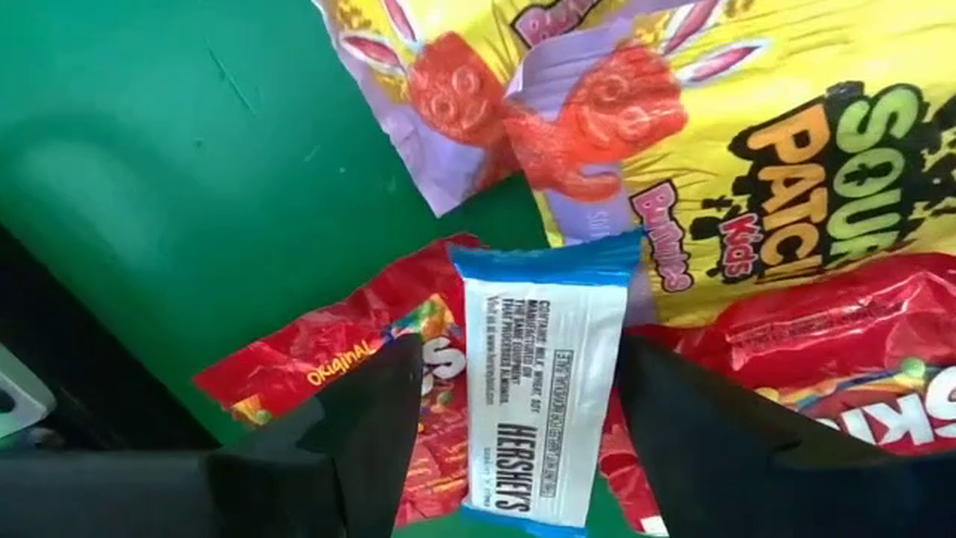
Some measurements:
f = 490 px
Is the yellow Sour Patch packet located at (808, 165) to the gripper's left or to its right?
right
